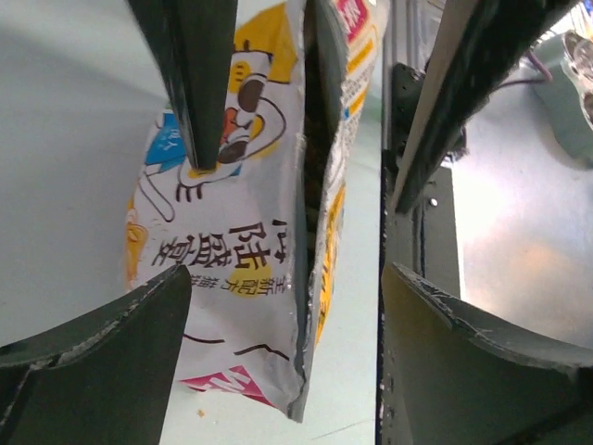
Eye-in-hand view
From the camera's viewpoint, the farther of pixel (x=537, y=182) and pixel (x=121, y=409) is pixel (x=537, y=182).
From the camera's viewpoint, the farther of pixel (x=214, y=341) and pixel (x=79, y=328) is pixel (x=214, y=341).
From the camera's viewpoint, the farther of pixel (x=384, y=172) and pixel (x=512, y=189) is pixel (x=512, y=189).
